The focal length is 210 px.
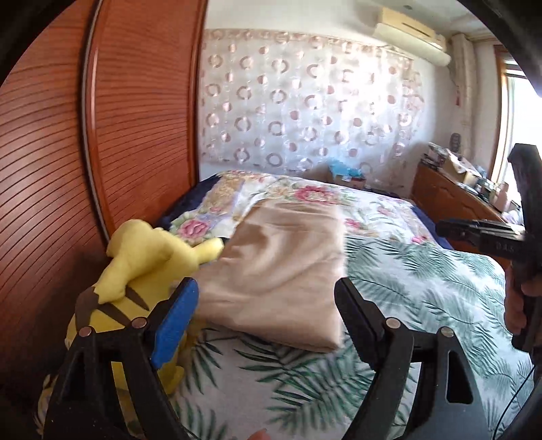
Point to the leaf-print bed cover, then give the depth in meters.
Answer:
(424, 290), 0.258 meters

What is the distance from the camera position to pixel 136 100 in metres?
0.53

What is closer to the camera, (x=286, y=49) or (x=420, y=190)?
(x=286, y=49)

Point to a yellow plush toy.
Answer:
[136,271]

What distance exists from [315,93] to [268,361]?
1.96 meters

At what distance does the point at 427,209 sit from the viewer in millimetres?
1569

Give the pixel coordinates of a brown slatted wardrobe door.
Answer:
(68, 153)

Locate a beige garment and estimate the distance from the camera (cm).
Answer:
[281,271], 20.8 cm

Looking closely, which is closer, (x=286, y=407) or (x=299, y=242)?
(x=286, y=407)

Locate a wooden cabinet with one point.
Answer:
[451,199]

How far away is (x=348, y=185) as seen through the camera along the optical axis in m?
1.71

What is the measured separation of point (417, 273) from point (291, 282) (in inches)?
10.19

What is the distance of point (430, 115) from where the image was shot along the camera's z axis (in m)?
1.40

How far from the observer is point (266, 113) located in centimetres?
169.9

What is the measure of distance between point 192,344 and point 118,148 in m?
0.65

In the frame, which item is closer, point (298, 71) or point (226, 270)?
point (226, 270)

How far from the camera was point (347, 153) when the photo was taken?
1796mm

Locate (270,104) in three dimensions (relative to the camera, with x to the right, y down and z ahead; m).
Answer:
(0.032, -1.118, 1.646)

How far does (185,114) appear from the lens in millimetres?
888

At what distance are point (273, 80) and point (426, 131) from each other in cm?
160.0

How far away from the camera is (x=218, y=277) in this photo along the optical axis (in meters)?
0.20

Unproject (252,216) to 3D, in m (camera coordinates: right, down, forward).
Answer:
(-0.019, -0.017, 0.279)
